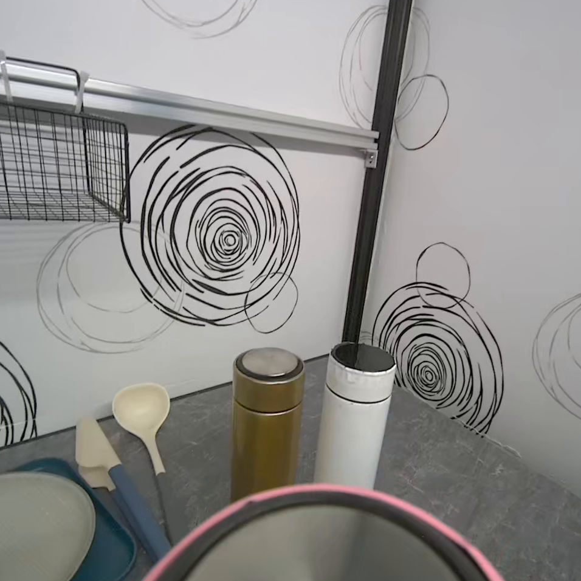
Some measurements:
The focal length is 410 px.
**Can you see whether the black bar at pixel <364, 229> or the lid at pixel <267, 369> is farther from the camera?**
the black bar

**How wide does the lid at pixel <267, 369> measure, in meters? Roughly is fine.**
0.06 m

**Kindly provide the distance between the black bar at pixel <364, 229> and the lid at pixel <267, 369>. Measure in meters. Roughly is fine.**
0.58 m

